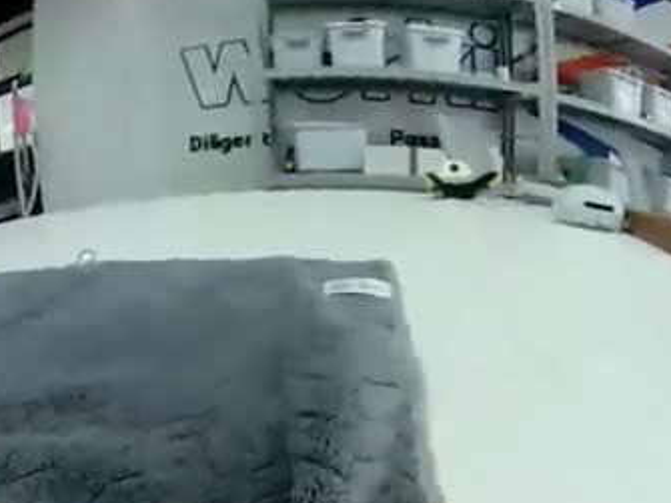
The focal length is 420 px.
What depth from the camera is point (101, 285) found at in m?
0.338

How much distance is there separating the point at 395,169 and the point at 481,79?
693 mm

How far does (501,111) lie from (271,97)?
1.464m

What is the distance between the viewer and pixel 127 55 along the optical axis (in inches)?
95.21

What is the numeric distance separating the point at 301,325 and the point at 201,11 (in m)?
2.867

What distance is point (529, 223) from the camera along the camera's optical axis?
72.5 centimetres

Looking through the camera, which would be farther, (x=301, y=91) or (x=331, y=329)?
(x=301, y=91)

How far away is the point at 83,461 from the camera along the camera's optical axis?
127 millimetres

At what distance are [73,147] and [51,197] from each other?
40.3cm

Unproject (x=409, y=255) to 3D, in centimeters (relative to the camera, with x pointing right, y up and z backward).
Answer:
(8.0, -0.3, -45.4)

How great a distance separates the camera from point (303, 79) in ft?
7.103

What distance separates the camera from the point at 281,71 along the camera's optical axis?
6.552ft

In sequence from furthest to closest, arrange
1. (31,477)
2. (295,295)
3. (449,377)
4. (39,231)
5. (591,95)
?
(591,95) > (39,231) > (295,295) > (449,377) > (31,477)

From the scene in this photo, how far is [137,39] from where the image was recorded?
240.0 cm

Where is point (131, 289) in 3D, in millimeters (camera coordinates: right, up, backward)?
(-169, -27, -324)

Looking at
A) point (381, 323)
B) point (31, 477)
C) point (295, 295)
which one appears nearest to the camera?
point (31, 477)

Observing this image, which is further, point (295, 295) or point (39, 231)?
point (39, 231)

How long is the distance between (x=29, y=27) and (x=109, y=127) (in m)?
1.738

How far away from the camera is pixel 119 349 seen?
0.222 meters

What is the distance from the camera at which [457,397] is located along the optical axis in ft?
0.631

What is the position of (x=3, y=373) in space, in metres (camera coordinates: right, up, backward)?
(-0.199, -0.063, -0.189)

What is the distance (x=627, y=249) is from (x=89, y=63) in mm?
3068

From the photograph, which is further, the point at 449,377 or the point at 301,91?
the point at 301,91
